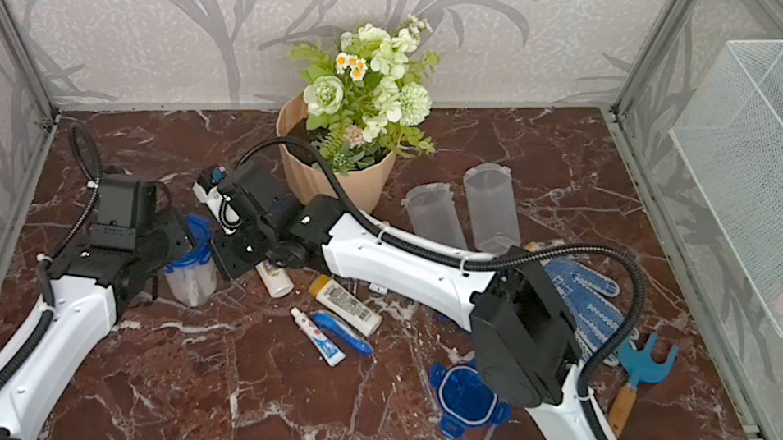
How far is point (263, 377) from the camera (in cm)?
88.7
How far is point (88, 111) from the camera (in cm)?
123.7
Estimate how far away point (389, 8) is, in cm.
110.7
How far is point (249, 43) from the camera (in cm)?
116.2
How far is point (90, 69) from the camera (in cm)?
120.0
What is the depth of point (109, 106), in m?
1.26
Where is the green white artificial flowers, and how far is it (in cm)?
(364, 103), 86.0 cm
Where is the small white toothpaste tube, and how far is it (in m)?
(332, 355), 0.899 m
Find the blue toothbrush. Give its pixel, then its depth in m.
(324, 321), 0.927 m
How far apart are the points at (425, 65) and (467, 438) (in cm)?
52.8
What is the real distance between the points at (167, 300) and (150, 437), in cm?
20.1
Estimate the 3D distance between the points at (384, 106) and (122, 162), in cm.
55.9
